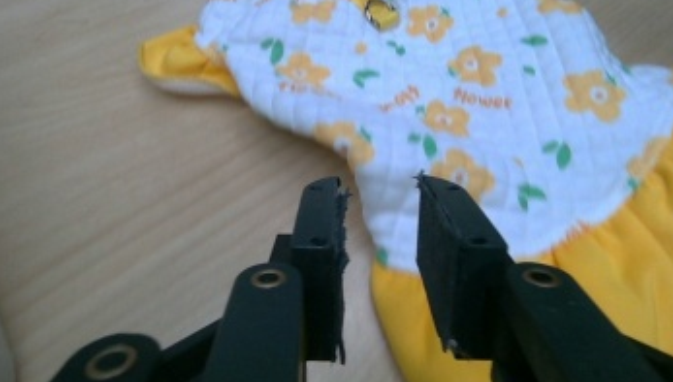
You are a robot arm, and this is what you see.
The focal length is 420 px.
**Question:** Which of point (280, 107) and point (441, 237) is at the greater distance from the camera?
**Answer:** Point (280, 107).

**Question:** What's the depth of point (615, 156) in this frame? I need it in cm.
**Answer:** 19.3 cm.

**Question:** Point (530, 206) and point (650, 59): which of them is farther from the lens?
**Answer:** Point (650, 59).

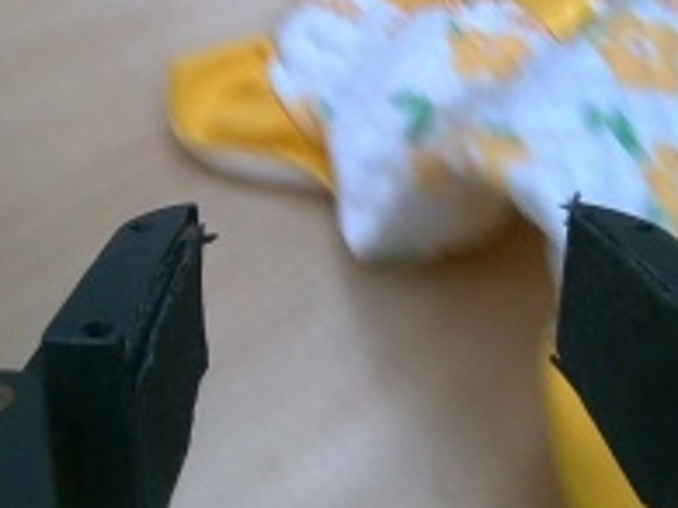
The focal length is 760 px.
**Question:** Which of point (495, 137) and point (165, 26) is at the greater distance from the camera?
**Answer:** Point (165, 26).

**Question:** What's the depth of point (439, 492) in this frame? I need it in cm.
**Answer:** 18.4 cm.

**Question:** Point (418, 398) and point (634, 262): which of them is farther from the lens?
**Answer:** Point (418, 398).

